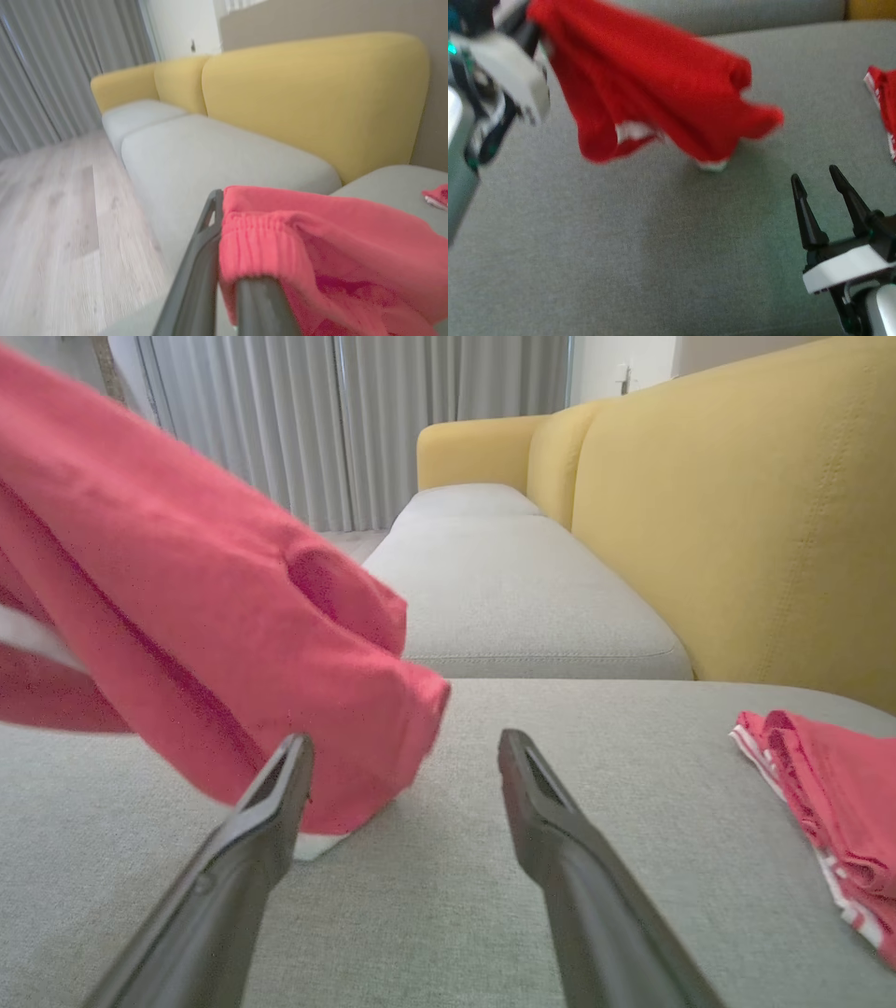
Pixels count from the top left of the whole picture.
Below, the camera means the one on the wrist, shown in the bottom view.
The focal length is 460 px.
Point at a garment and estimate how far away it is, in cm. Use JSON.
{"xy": [174, 596], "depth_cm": 19.2}
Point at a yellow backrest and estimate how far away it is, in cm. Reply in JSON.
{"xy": [780, 523], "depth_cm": 47.3}
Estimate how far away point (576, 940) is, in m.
0.07
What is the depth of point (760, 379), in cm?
53.1
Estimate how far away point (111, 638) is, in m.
0.20
